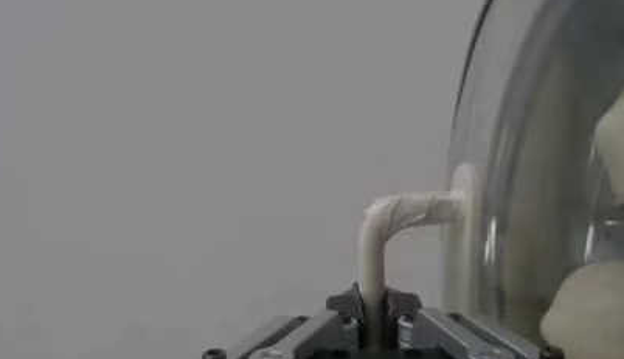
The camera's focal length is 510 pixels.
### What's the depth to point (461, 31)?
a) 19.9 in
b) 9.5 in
a

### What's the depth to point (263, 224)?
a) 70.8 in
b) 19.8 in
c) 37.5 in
b

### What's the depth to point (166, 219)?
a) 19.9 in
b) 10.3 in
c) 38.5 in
a

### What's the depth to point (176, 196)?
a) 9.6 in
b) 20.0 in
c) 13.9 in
b

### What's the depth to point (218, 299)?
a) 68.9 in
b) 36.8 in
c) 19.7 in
c

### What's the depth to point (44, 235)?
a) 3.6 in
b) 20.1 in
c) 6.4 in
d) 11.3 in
b

